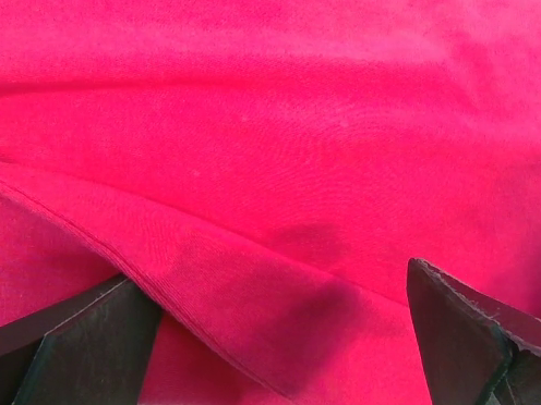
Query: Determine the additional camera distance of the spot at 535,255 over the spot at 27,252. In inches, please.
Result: It's 3.6 inches deeper.
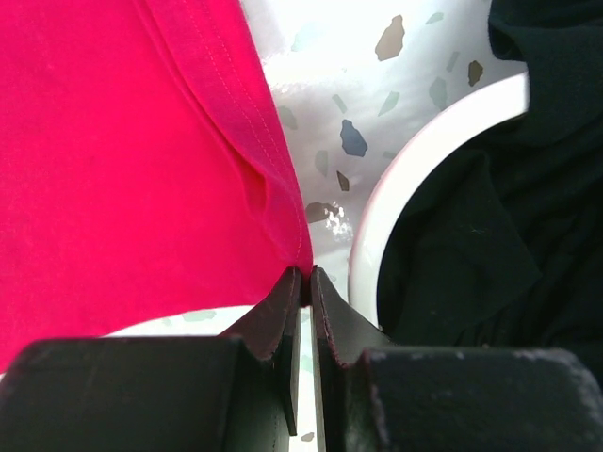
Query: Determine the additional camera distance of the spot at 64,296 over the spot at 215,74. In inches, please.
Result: It's 1.5 inches deeper.
